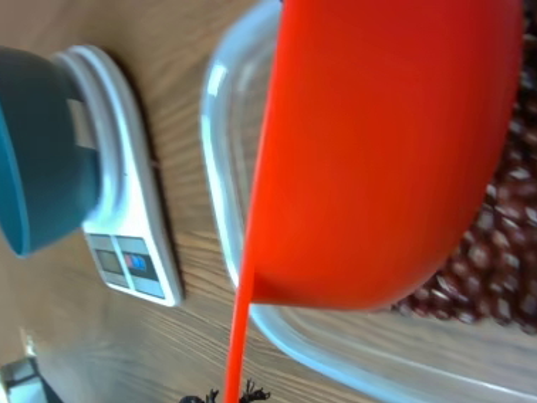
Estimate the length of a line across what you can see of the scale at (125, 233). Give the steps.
Physical span ≈ 21.4 cm
Edges: (83, 46), (140, 297)
Span in the image = √((140 - 83)² + (297 - 46)²) = 257 px
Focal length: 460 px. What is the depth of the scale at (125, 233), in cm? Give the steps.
Depth = focal length · physical span / span in the image = 460 · 21.4 / 257 = 38.3 cm
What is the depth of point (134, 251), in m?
0.396
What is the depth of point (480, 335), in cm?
18.3
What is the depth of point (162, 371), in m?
0.472
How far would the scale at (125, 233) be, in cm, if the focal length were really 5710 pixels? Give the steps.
Depth = focal length · physical span / span in the image = 5710 · 21.4 / 257 = 475.5 cm
